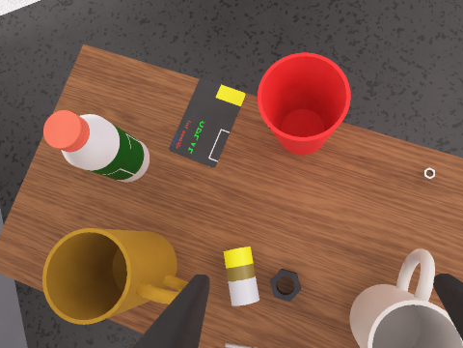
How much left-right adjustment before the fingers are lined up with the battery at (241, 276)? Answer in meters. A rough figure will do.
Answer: 0.05 m to the left to line up with the battery at (241, 276).
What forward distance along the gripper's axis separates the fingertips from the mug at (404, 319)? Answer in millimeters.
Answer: Approx. 149 mm.
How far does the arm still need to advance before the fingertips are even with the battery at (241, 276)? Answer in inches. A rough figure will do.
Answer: 6 in in the pointing direction.
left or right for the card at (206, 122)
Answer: It's left for the card at (206, 122).
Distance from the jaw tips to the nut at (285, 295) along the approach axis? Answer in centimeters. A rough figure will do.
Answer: 16 cm.
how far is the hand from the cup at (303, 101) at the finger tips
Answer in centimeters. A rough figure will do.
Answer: My estimate: 24 cm.
